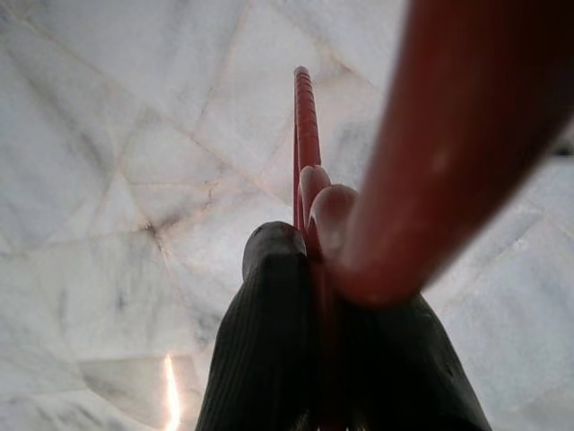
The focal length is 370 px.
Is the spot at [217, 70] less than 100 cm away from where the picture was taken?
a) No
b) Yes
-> b
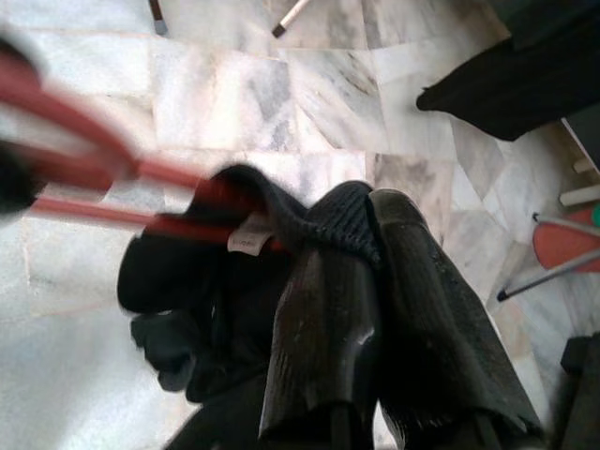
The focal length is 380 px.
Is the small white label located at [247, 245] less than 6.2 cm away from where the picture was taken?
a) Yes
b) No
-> b
